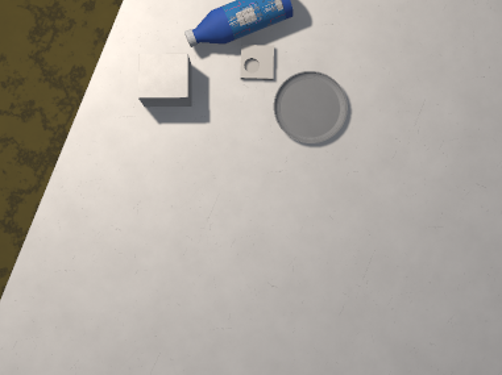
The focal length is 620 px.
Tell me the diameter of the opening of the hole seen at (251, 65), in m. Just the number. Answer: 0.028
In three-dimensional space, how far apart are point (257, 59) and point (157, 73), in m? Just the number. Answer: 0.185
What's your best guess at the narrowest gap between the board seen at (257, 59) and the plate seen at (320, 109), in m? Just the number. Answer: 0.018
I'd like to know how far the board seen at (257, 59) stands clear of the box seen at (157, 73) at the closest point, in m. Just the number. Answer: 0.088
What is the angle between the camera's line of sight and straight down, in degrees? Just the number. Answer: 6
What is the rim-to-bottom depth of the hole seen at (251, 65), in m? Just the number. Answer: 0.008
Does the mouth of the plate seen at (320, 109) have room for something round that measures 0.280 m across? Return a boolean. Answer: false
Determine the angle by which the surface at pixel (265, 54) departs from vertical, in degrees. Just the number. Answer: 89
